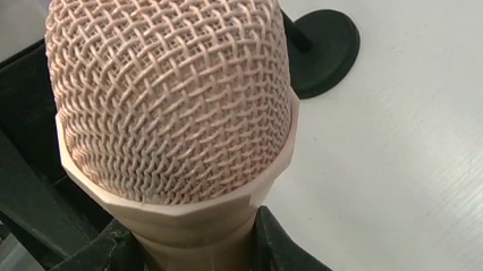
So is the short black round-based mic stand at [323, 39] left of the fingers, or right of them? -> right
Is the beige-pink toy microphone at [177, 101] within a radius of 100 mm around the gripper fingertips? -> Yes
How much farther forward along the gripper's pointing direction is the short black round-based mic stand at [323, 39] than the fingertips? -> Approximately 34.4 cm.
